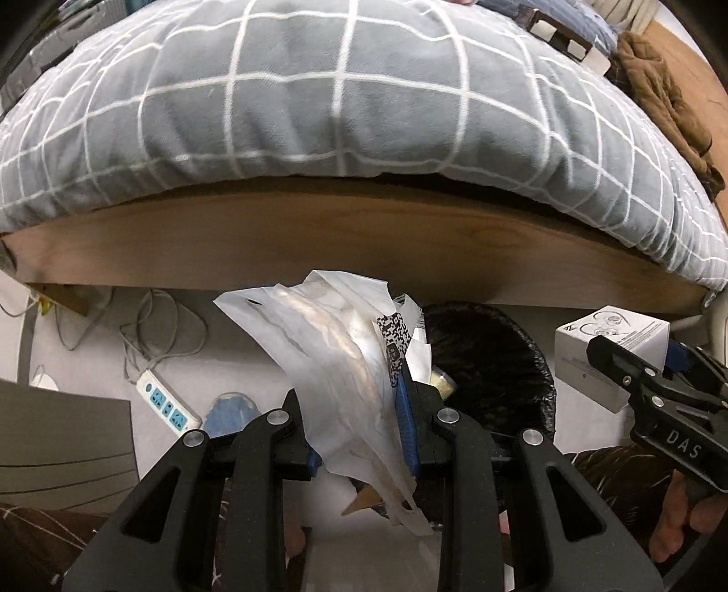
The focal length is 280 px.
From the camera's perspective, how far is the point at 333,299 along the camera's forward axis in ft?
0.351

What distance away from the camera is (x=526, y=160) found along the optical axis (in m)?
0.100

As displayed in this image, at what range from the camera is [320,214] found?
0.174 metres

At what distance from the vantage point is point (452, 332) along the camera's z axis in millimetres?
366

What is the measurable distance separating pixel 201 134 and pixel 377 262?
0.171 meters

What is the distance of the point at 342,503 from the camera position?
1.439 ft

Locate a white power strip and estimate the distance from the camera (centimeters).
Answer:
(169, 405), 43.5 centimeters

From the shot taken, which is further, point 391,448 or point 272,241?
point 272,241

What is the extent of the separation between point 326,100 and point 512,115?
0.078m

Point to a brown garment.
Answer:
(664, 90)

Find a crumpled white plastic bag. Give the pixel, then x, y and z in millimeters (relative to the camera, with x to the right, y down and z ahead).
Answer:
(336, 355), at (-8, 18, 90)

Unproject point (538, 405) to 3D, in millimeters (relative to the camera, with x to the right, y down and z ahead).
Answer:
(236, 141, 301)

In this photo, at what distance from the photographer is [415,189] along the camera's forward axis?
16.0cm

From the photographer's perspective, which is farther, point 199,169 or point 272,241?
point 272,241

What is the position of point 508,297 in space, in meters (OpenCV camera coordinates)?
(0.181, -0.002, 0.311)

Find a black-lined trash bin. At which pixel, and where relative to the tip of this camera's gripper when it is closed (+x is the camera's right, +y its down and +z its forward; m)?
[492, 364], offset (0.192, 0.061, 0.240)

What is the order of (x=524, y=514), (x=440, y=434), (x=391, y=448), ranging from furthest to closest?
(x=391, y=448)
(x=440, y=434)
(x=524, y=514)

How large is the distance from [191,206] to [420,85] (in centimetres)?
15.4

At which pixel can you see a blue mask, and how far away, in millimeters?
[228,410], 436 millimeters

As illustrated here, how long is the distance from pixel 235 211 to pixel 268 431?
146mm

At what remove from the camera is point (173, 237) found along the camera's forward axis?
18.7 cm

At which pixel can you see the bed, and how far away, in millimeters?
(500, 84), 83 millimeters

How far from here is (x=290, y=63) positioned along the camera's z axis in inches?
3.07
